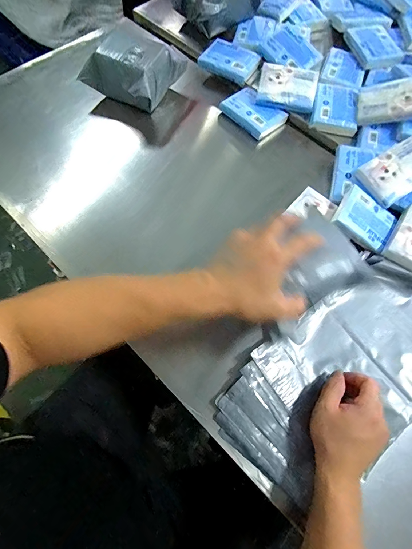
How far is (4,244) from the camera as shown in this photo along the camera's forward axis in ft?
4.276

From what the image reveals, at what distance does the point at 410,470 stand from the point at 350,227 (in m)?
0.403

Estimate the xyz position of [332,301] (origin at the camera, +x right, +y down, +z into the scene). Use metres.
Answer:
(0.195, 0.042, 0.444)

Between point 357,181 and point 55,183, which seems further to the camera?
point 55,183

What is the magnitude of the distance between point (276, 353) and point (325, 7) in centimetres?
84.6

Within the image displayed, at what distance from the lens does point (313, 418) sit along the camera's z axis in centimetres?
35.5

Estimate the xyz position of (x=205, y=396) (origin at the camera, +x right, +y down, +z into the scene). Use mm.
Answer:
(-1, 174, 409)

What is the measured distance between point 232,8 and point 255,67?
14.0 cm

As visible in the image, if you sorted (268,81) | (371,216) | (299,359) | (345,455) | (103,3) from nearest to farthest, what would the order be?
1. (345,455)
2. (299,359)
3. (371,216)
4. (268,81)
5. (103,3)

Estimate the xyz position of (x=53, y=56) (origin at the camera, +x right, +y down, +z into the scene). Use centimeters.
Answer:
(-34.5, -49.3, 65.1)

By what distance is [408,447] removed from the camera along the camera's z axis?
0.480m

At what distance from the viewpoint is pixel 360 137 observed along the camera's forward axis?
54.9 cm

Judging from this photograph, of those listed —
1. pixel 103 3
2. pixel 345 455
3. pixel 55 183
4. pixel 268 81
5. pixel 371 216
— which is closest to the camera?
pixel 345 455

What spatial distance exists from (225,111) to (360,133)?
268mm

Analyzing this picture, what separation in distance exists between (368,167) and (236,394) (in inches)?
17.37

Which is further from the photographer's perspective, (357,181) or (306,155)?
(306,155)

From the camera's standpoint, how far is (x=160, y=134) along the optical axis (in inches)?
25.63

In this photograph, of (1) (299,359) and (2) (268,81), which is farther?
(2) (268,81)

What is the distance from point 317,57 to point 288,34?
79mm

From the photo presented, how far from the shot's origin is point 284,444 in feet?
1.209

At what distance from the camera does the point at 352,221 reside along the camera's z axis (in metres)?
0.468

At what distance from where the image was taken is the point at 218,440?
385 millimetres

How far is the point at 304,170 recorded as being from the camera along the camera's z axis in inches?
22.72
